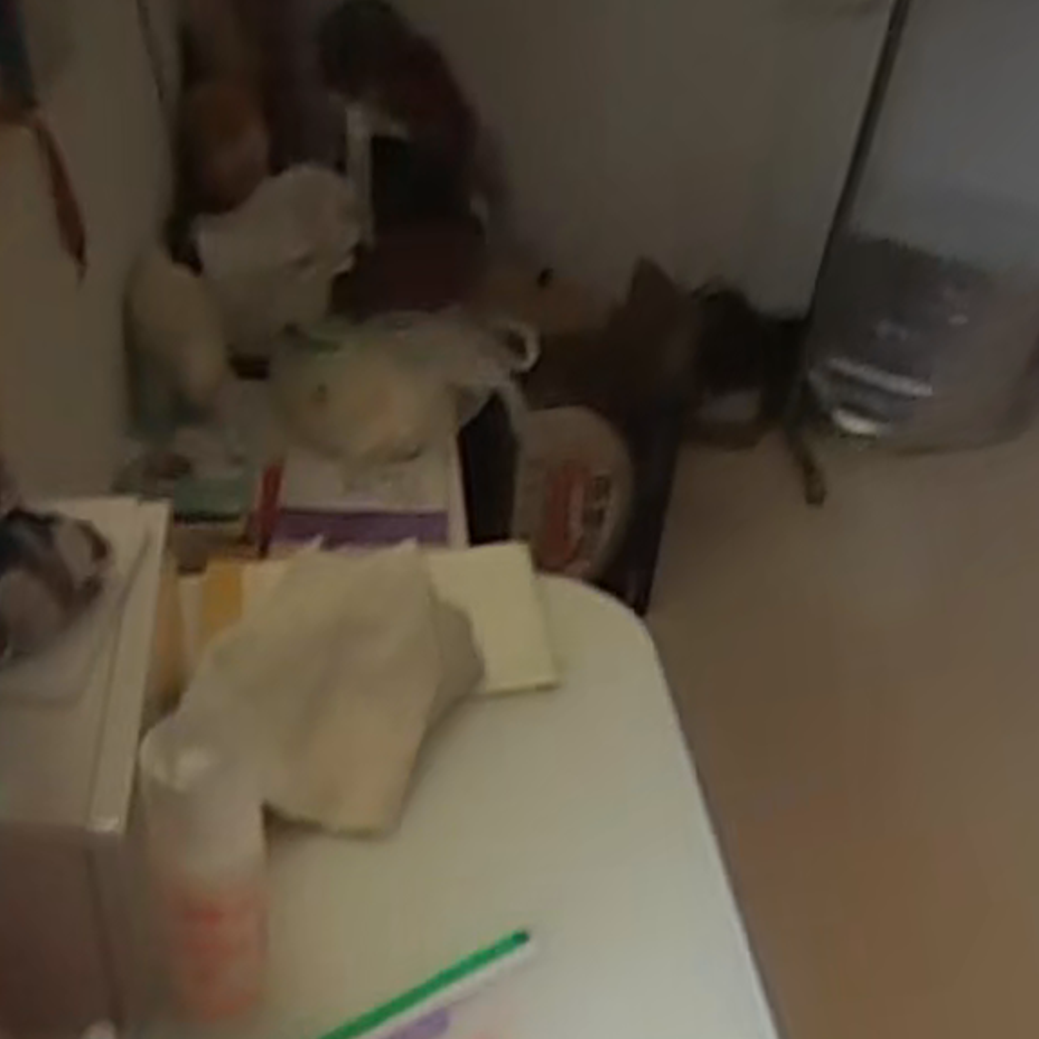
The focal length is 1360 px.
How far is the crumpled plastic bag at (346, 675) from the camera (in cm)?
70.4
